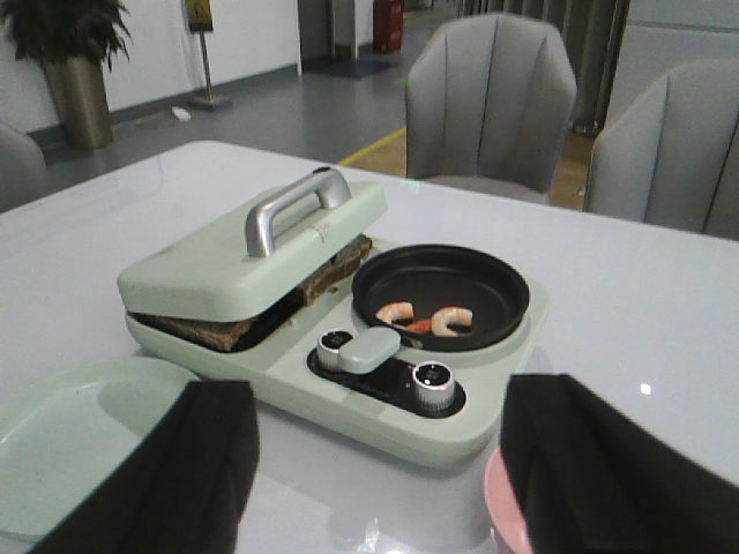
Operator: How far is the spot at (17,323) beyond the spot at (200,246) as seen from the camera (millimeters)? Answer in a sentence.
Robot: Depth difference is 85 millimeters.
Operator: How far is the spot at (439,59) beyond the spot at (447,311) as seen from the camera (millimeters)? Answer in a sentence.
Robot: Depth difference is 1190 millimeters.
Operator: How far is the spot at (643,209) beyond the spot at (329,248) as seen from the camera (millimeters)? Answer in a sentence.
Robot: Depth difference is 709 millimeters.
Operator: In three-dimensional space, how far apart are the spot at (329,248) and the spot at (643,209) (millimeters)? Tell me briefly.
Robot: Close to 951 millimeters.
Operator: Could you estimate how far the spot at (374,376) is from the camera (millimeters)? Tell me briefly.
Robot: Roughly 445 millimeters from the viewpoint.
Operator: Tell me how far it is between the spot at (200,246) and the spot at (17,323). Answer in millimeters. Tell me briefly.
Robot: Looks like 249 millimeters.
